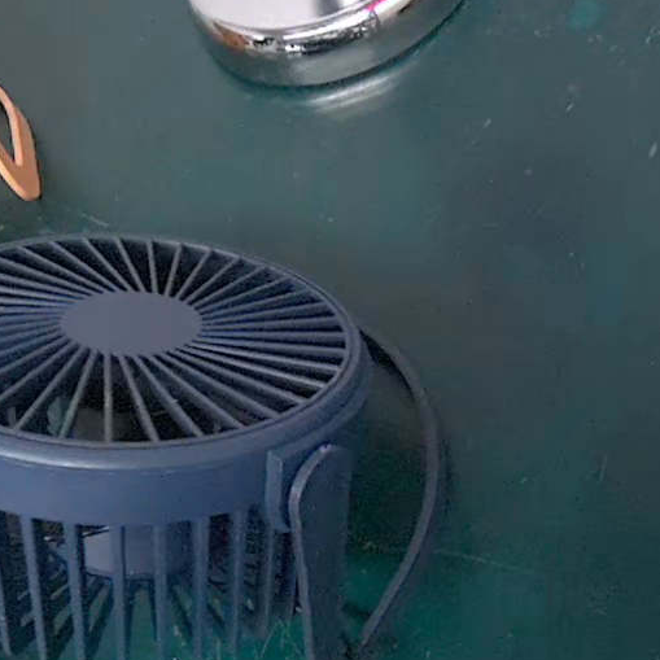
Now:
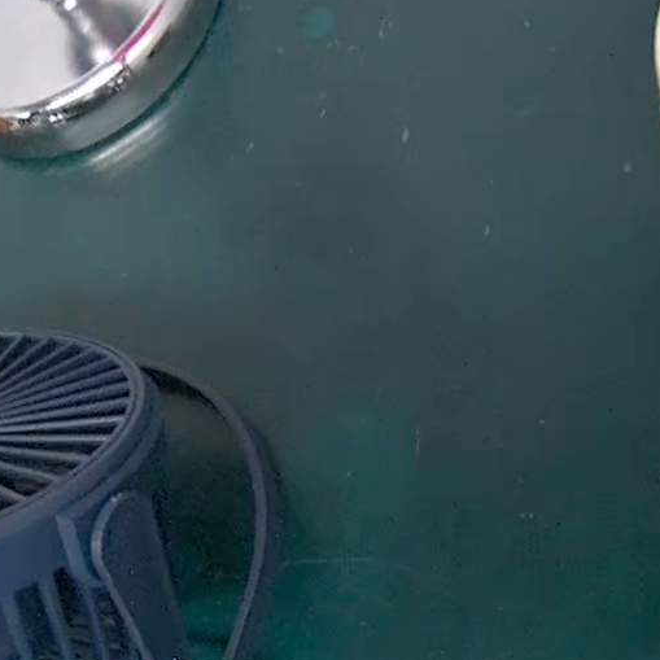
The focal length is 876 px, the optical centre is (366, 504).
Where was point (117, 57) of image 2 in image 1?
[369, 4]
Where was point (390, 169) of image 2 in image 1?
[632, 181]
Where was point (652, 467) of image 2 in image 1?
out of view
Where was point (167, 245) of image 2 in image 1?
[382, 202]
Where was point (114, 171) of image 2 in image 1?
[339, 115]
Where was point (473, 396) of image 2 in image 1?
out of view
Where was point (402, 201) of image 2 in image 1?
[638, 217]
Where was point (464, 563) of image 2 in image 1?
[630, 604]
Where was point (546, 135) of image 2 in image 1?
out of view
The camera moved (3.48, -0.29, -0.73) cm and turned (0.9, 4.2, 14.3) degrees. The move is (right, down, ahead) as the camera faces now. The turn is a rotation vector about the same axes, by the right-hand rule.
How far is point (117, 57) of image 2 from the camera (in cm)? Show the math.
Match in image 1: (369, 4)
Lens distortion: small, but non-square pixels can throw off triangulation
Depth by eye ~ 37.0 cm
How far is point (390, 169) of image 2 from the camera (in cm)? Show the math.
Match in image 1: (632, 181)
Lens distortion: small, but non-square pixels can throw off triangulation
Depth by eye ~ 33.7 cm
